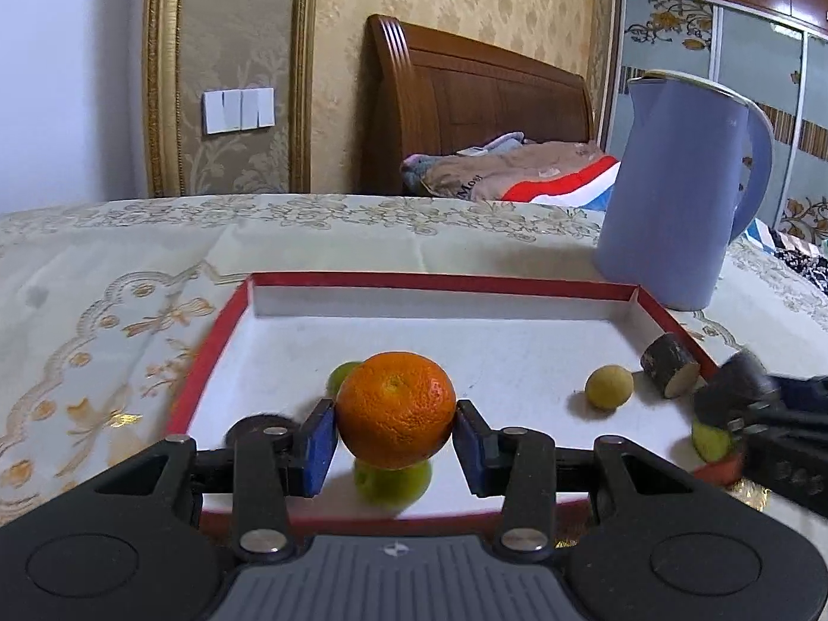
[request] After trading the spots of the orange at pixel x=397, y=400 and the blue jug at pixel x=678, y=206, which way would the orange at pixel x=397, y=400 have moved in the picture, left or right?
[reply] Right.
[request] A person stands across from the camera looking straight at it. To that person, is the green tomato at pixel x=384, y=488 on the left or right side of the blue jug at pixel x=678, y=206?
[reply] Right.
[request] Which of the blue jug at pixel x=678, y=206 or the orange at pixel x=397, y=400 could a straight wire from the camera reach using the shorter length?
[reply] The orange.
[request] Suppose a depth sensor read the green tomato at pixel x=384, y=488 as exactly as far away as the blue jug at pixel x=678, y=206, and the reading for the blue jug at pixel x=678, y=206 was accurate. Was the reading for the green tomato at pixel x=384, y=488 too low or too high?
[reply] Too high.
